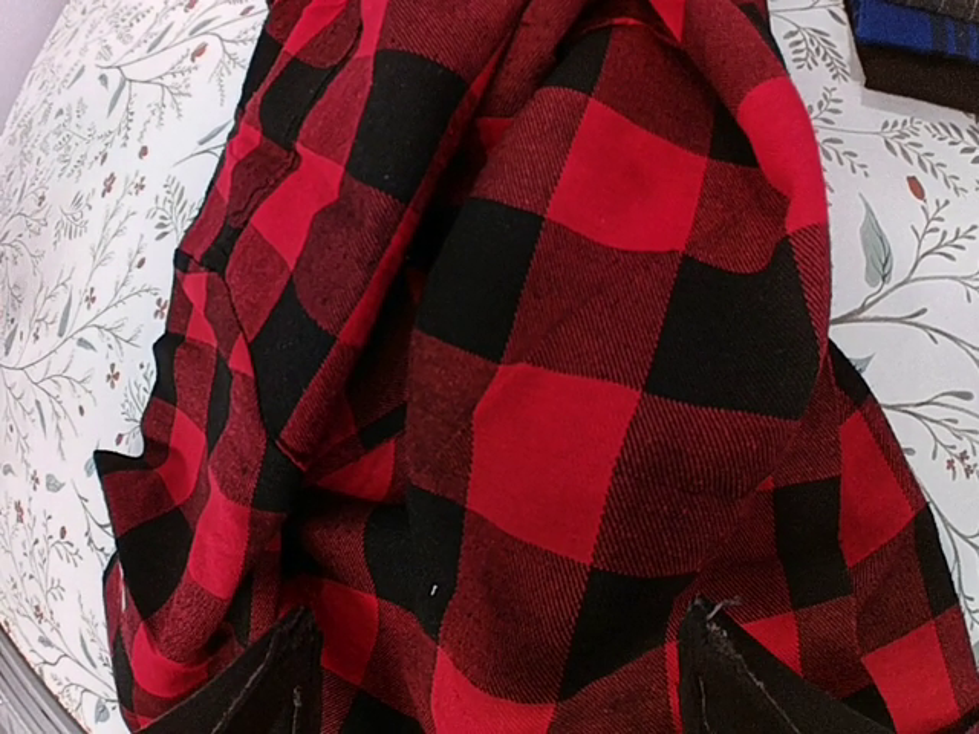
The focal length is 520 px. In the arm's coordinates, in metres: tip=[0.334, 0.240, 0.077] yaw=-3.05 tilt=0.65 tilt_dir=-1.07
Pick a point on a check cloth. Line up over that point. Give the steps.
Check cloth: pixel (505, 393)
Where the gripper would land: (518, 609)
Gap right in the image ≈ -0.003 m
Gap up in the image ≈ 0.050 m
Image right, in the arm's axes = (cos(yaw), sin(yaw)) = (cos(-3.05), sin(-3.05)) = (-0.996, -0.091)
Image up, in the arm's axes = (-sin(yaw), cos(yaw)) = (0.091, -0.996)
Move = gap right × image right + gap up × image up = -0.003 × (-0.996, -0.091) + 0.050 × (0.091, -0.996) = (0.008, -0.050) m
Target = tip + move = (0.334, 0.240) + (0.008, -0.050) = (0.342, 0.190) m
Length of the move = √(0.008² + (-0.050)²) = 0.051 m
Lined up before moving (within 0.02 m)? 0.051 ≥ 0.02, so no
